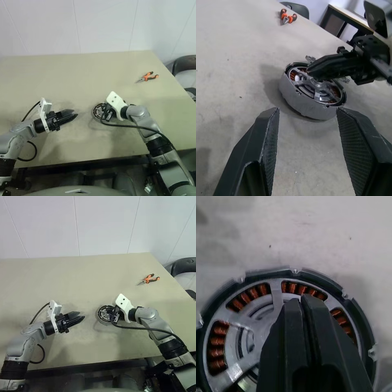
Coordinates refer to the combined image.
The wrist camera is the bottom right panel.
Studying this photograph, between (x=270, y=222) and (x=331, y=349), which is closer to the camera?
(x=331, y=349)

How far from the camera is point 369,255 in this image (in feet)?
0.545

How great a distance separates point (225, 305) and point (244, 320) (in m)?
0.014

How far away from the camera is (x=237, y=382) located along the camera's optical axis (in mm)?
96

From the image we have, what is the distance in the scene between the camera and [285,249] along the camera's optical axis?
165mm

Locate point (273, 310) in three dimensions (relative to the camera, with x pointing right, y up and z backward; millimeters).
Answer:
(-11, -9, -111)

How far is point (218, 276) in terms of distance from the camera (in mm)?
147

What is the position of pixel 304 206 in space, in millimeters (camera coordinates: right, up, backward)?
(10, 87, -195)

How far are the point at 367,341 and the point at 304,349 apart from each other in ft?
0.200

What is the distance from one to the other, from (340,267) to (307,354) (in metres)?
0.109

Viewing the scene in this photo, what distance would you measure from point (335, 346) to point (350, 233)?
0.140 metres

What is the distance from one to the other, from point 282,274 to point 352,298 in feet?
0.146

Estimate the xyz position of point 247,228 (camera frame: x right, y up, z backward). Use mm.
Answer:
(-41, 58, -174)

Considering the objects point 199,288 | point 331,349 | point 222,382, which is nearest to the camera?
point 331,349

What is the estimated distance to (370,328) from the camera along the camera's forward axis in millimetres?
113

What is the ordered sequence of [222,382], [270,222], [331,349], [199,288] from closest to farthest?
1. [331,349]
2. [222,382]
3. [199,288]
4. [270,222]

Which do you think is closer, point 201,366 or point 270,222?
point 201,366

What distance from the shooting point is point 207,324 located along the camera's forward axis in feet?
0.351

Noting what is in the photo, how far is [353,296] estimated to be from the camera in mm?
144

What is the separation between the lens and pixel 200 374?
9.7 cm

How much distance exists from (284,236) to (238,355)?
0.361ft

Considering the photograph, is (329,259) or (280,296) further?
(329,259)

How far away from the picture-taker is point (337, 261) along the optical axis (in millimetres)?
161
